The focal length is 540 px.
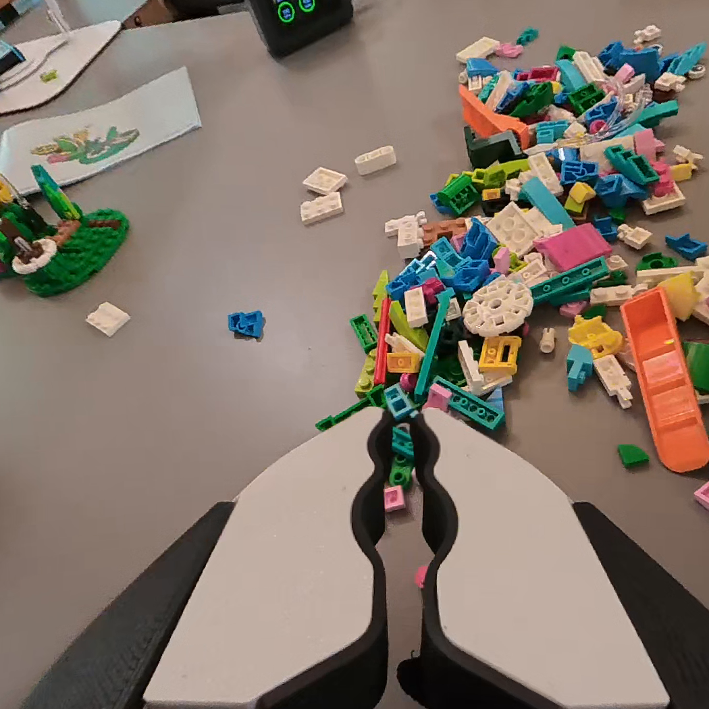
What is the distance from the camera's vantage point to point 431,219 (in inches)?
11.74

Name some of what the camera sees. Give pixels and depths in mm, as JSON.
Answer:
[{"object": "booklet", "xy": [96, 144], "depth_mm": 506}, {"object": "orange brick separator", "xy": [664, 382], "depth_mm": 178}]

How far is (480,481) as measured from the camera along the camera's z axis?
0.095 m

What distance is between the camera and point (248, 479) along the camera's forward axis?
0.224 meters

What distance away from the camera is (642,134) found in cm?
26.5

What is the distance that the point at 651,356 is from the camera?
187 mm

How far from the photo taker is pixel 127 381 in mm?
292

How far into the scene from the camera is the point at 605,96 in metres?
0.302

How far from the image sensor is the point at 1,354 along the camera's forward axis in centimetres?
34.9
